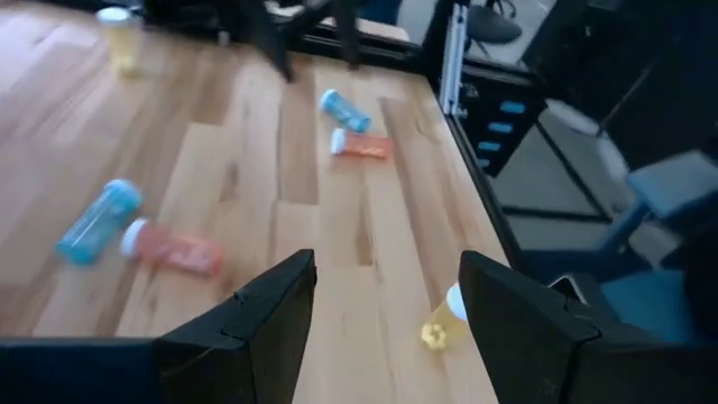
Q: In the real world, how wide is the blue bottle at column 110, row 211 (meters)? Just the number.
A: 0.025
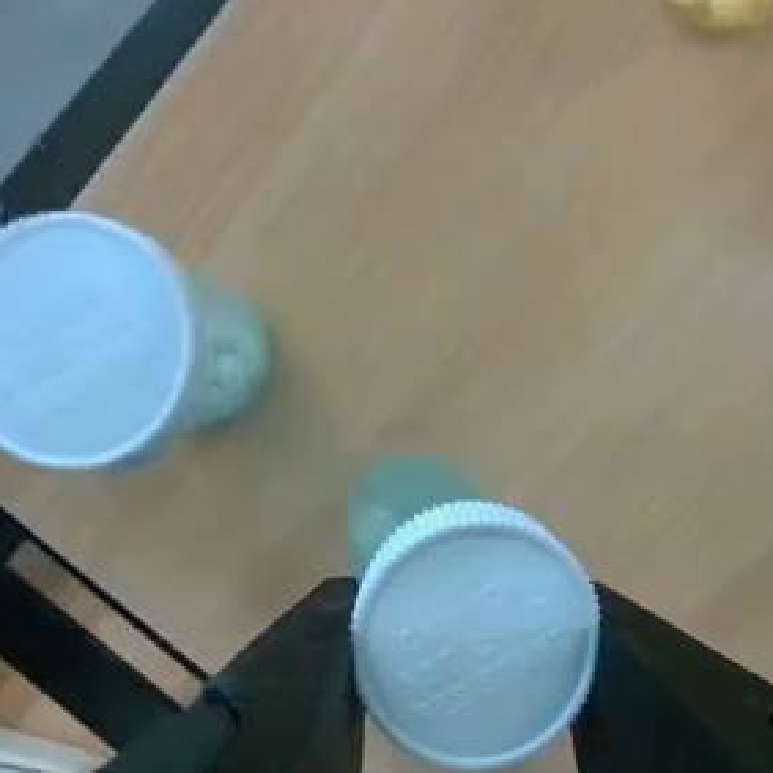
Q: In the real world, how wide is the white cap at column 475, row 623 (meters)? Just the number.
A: 0.025
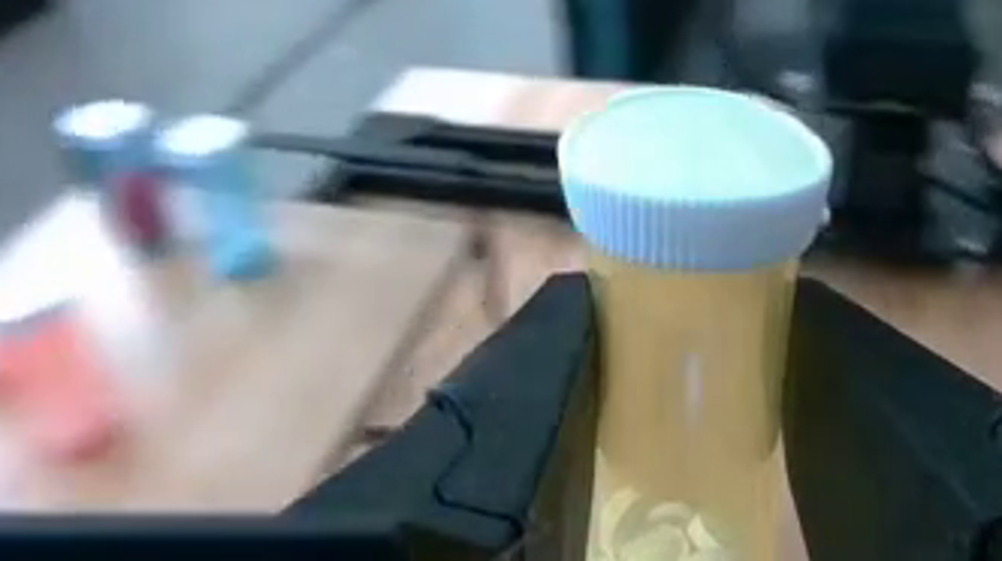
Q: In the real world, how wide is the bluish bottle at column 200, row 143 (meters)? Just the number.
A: 0.031
